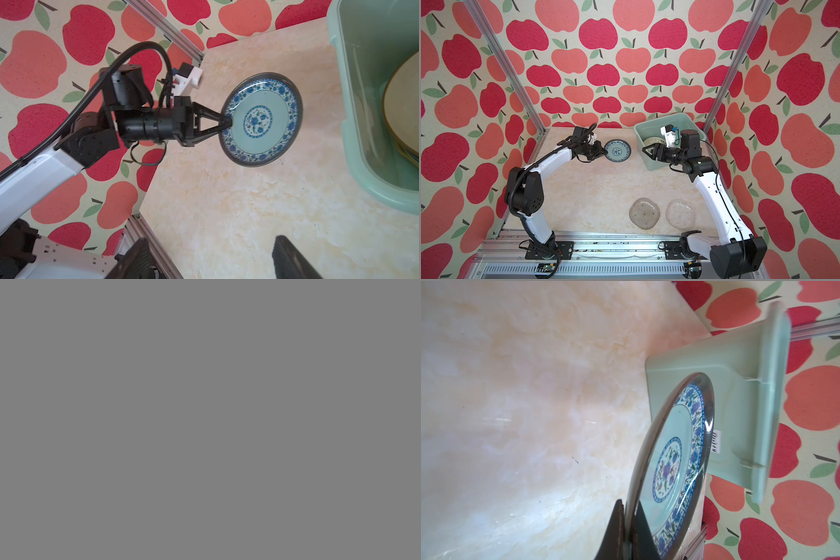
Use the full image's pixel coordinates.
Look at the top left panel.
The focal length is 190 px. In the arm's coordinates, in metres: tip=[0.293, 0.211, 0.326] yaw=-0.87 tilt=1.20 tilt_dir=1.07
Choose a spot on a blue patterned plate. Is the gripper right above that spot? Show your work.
Blue patterned plate: at (261, 120)
Going straight down, the gripper lands at: (355, 263)
Gap right in the image ≈ -0.045 m
Gap up in the image ≈ 0.199 m
Image right, in the arm's axes = (cos(yaw), sin(yaw)) = (cos(-0.87), sin(-0.87)) = (0.645, -0.764)
Image up, in the arm's axes = (-sin(yaw), cos(yaw)) = (0.764, 0.645)
Move = gap right × image right + gap up × image up = -0.045 × (0.645, -0.764) + 0.199 × (0.764, 0.645) = (0.123, 0.163) m
Target = tip + move = (0.293, 0.211) + (0.123, 0.163) = (0.416, 0.374) m
Length of the move = √(0.123² + 0.163²) = 0.204 m
Lined up (within 0.02 m)? 0.204 ≥ 0.02, so no
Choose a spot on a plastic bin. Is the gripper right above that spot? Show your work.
Plastic bin: at (366, 151)
Going straight down, the gripper lands at: (355, 263)
Gap right in the image ≈ 0.072 m
Gap up in the image ≈ 0.075 m
Image right, in the arm's axes = (cos(yaw), sin(yaw)) = (cos(-0.87), sin(-0.87)) = (0.645, -0.764)
Image up, in the arm's axes = (-sin(yaw), cos(yaw)) = (0.764, 0.645)
Move = gap right × image right + gap up × image up = 0.072 × (0.645, -0.764) + 0.075 × (0.764, 0.645) = (0.104, -0.007) m
Target = tip + move = (0.293, 0.211) + (0.104, -0.007) = (0.397, 0.204) m
Length of the move = √(0.104² + (-0.007)²) = 0.104 m
Lined up (within 0.02 m)? 0.104 ≥ 0.02, so no
